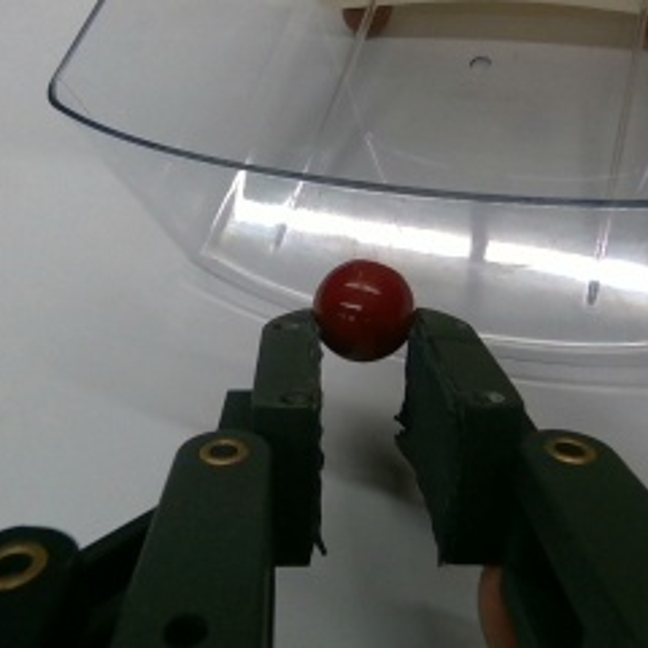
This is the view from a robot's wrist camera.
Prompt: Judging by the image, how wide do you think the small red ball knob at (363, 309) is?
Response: roughly 1.5 centimetres

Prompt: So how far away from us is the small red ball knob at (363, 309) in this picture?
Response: 8.4 centimetres or so.

